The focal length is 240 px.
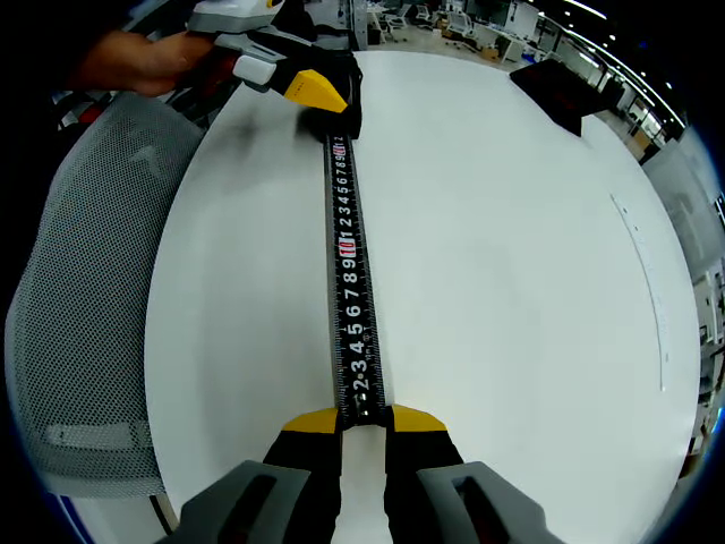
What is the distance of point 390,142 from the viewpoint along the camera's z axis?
0.192 m

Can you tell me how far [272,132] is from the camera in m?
0.209

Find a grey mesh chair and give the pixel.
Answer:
(85, 307)

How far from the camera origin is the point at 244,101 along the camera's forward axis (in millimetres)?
254

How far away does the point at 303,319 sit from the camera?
142mm

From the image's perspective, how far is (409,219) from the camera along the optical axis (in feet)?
0.535

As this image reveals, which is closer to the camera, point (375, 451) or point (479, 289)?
point (375, 451)

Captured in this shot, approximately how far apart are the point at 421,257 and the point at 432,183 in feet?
0.229

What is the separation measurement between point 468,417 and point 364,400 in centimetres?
6.9

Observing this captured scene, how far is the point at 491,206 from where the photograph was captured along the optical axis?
16.6 centimetres

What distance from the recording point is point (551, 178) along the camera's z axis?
181 millimetres

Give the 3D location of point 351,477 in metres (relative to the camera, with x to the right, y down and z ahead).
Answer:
(-0.008, 0.111, 0.109)

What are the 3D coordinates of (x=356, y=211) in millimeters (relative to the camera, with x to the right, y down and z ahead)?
(-6, -50, 149)

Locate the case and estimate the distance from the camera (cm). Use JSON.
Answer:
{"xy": [352, 104], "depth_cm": 16.9}

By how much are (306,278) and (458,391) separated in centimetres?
11.8

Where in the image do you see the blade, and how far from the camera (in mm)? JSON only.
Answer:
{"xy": [346, 251], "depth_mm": 136}

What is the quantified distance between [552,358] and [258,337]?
0.202 m

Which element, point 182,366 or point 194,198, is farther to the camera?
point 194,198

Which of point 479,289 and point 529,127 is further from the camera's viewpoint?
point 529,127

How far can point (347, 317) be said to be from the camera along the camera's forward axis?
122mm
